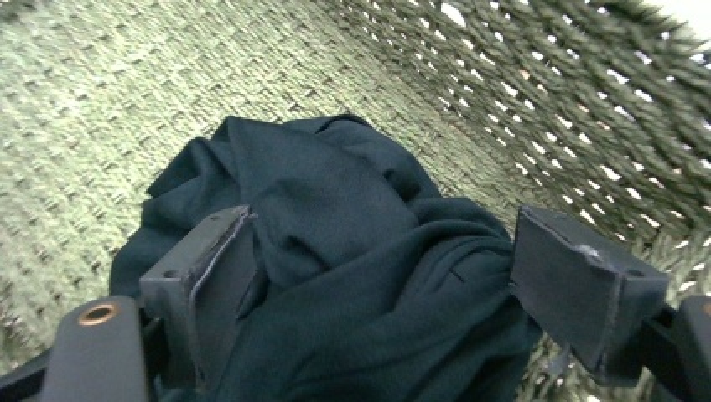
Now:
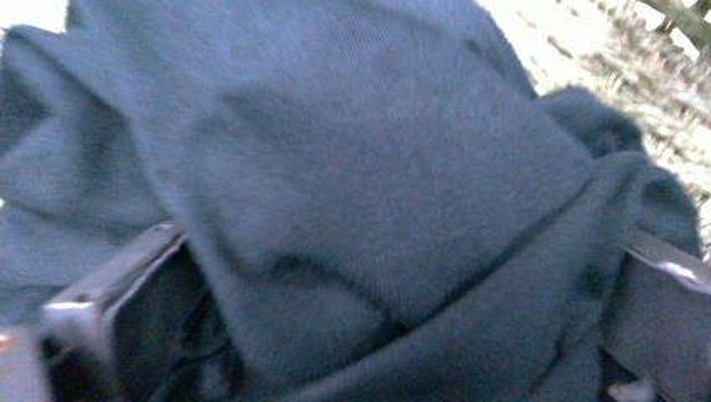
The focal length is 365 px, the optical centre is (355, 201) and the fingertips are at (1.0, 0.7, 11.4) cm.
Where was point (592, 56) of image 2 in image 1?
[490, 186]
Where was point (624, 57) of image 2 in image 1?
[507, 189]
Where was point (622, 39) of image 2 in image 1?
[507, 179]
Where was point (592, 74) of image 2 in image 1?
[489, 196]
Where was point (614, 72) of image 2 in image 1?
[503, 197]
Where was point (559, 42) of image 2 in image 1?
[471, 176]
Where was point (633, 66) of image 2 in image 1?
[512, 194]
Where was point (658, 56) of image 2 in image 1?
[529, 192]
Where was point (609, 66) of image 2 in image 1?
[500, 193]
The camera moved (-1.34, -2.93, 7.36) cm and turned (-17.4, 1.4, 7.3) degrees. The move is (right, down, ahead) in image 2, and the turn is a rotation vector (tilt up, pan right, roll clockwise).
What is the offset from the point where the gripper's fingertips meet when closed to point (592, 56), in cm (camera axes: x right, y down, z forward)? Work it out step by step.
Same point in image 1: (490, 186)
Lens distortion: small
With the camera's turn undone = (490, 186) rotated by (17.4, -1.4, -7.3) degrees = (478, 53)
Shift in x = 478 − 592 = -114 px
Pixels from centre = 478 − 355 = 123 px
Depth = (focal length × move right − pixels from centre × move ahead) ÷ shift = (365 × (-1.34) − 123 × 7.36) ÷ (-114) = (-489.1 − 905.28) ÷ (-114) = -1394.38 ÷ (-114) = 12.2 cm
Right of the camera = (x − centre x) × depth ÷ focal length = (592 − 355) × 12.2 ÷ 365 = 7.9 cm
Down from the camera = (y − centre y) × depth ÷ focal length = (56 − 201) × 12.2 ÷ 365 = -4.8 cm
Offset = (right, down, depth) − fingertips = (7.9, -4.8, 12.2) − (1.0, 0.7, 11.4) = (6.9, -5.5, 0.8) cm
Between the fingers? no
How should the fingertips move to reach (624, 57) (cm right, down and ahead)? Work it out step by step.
Same point in image 1: (507, 189)
Lens distortion: small
With the camera's turn undone = (507, 189) rotated by (17.4, -1.4, -7.3) degrees = (496, 54)
Shift in x = 496 − 624 = -128 px
Pixels from centre = 496 − 355 = 141 px
Depth = (focal length × move right − pixels from centre × move ahead) ÷ shift = (365 × (-1.34) − 141 × 7.36) ÷ (-128) = (-489.1 − 1037.76) ÷ (-128) = -1526.86 ÷ (-128) = 11.9 cm
Right of the camera = (x − centre x) × depth ÷ focal length = (624 − 355) × 11.9 ÷ 365 = 8.8 cm
Down from the camera = (y − centre y) × depth ÷ focal length = (57 − 201) × 11.9 ÷ 365 = -4.7 cm
Offset = (right, down, depth) − fingertips = (8.8, -4.7, 11.9) − (1.0, 0.7, 11.4) = (7.8, -5.4, 0.5) cm
Between the fingers? no
